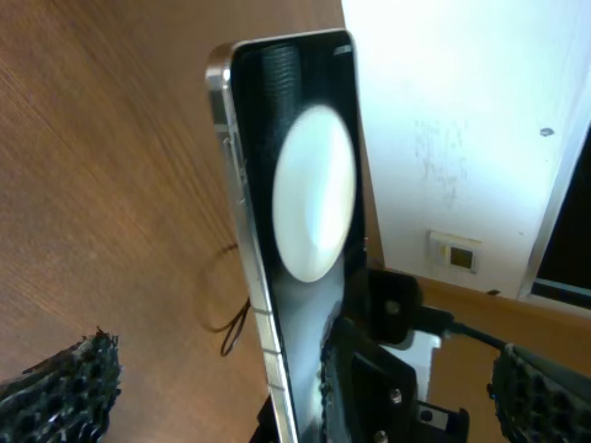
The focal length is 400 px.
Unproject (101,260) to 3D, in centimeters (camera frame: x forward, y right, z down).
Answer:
(37.5, -17.8, 3.6)

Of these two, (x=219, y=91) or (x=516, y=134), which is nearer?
(x=219, y=91)

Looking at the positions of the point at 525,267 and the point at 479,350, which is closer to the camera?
the point at 525,267

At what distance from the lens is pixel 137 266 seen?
413 mm

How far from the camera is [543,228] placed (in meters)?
0.808

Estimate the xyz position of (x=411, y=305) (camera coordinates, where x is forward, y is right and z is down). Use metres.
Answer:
(0.240, 0.071, 0.051)

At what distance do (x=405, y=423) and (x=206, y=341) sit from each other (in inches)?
15.90

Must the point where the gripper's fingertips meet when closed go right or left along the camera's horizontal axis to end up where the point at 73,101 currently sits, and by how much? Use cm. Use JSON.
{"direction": "left", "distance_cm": 17.8}

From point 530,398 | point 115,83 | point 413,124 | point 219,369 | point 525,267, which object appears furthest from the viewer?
point 525,267

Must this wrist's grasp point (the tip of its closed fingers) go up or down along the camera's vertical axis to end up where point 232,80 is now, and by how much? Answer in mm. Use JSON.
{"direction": "up", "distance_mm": 66}

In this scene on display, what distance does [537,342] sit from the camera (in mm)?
969

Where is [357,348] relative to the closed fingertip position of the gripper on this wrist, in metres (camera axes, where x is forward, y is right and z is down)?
(0.068, 0.022, 0.019)

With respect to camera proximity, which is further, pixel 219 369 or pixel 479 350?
pixel 479 350

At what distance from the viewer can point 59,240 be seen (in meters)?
0.337

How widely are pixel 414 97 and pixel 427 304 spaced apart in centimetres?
63.3

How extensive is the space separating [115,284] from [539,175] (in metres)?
0.706

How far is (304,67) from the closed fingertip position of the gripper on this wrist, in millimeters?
81

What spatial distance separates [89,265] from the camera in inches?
14.40

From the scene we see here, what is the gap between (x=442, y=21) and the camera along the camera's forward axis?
58.0cm

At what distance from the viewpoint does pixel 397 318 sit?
9.45 inches

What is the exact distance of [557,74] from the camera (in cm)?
55.8

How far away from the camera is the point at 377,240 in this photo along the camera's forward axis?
108.2cm

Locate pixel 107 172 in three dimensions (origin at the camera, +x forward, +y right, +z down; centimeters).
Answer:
(36.1, -16.6, -4.3)

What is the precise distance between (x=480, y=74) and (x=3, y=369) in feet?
2.270

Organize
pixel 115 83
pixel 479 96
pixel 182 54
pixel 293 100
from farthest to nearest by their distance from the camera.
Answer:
1. pixel 479 96
2. pixel 182 54
3. pixel 115 83
4. pixel 293 100

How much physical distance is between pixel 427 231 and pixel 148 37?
2.614 feet

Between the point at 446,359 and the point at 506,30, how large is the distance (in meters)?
0.768
